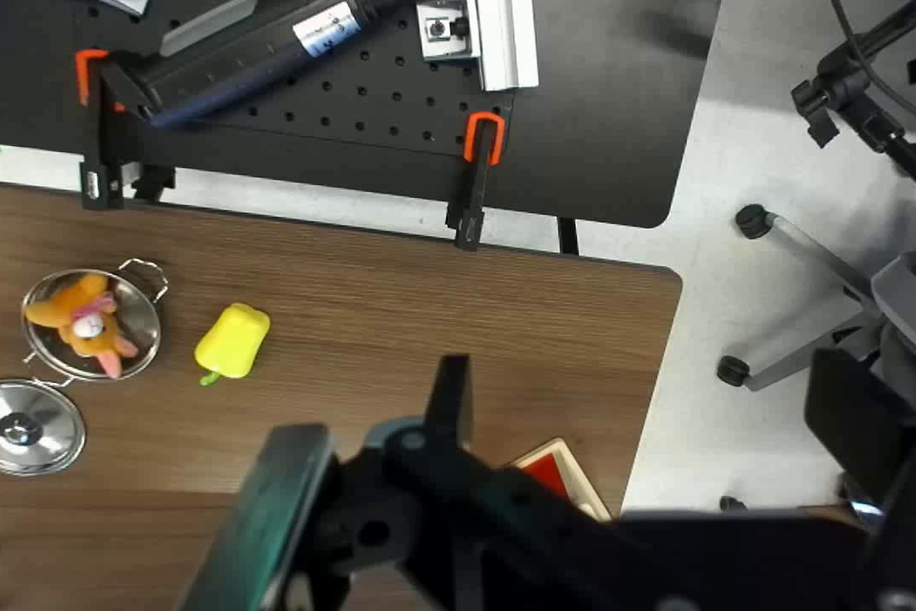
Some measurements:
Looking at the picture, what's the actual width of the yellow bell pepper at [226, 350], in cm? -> Close to 4.2cm.
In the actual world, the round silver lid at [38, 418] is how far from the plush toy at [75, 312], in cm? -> About 13.8cm, straight-line.
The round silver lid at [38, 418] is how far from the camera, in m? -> Depth: 0.545m.
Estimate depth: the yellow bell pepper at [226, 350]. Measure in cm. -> I'd estimate 50.8cm.
